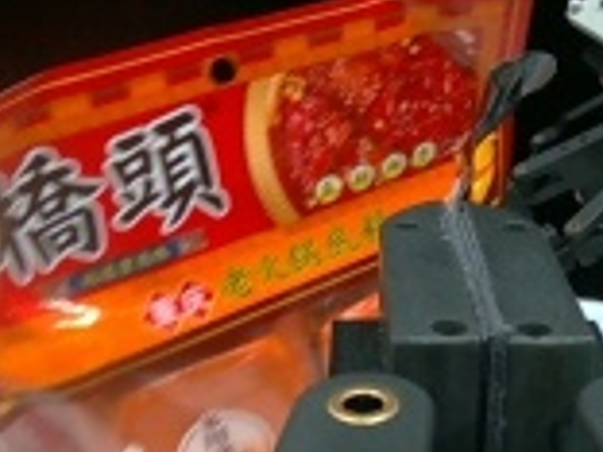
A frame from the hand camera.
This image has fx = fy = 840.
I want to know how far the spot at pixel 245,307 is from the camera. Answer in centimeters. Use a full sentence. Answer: The z-distance from the camera to the spot at pixel 245,307 is 25.9 cm.
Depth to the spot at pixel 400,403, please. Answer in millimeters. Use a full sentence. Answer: The distance between the lens and the spot at pixel 400,403 is 78 mm.
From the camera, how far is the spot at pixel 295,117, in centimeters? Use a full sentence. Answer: From where the picture was taken, the spot at pixel 295,117 is about 25.0 cm away.
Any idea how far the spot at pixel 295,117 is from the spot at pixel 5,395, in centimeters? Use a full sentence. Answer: A string stretched from the spot at pixel 295,117 to the spot at pixel 5,395 would measure 11.4 cm.
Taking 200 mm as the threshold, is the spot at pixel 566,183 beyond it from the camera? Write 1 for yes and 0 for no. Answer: 1
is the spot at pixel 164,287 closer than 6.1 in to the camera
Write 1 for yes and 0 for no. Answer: 0
